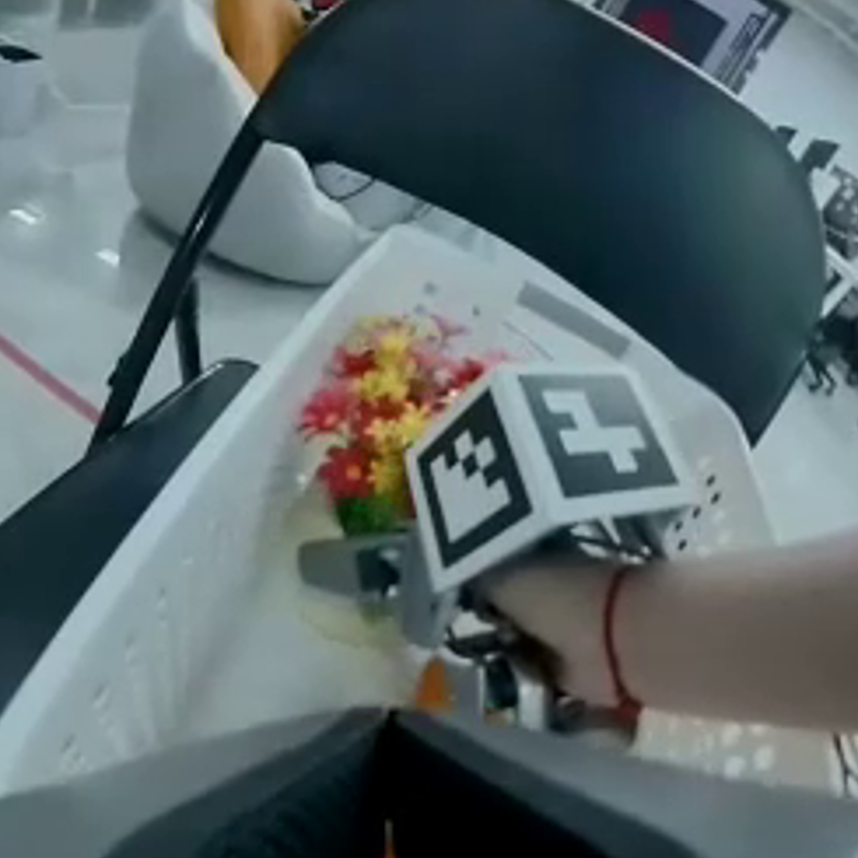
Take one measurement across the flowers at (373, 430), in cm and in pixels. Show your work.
Physical size ≈ 10.9 cm
Endpoints: (333, 513), (424, 327)
Size in the image = sqrt((424 - 333)^2 + (513 - 327)^2) = 207 px
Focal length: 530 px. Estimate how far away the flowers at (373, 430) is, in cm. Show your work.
Depth = focal length * physical size / size in the image = 530 * 10.9 / 207 = 27.9 cm
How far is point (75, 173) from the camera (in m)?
1.356
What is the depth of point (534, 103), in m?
0.319
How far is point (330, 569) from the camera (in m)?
0.272
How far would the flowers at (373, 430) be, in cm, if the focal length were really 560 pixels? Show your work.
Depth = focal length * physical size / size in the image = 560 * 10.9 / 207 = 29.5 cm
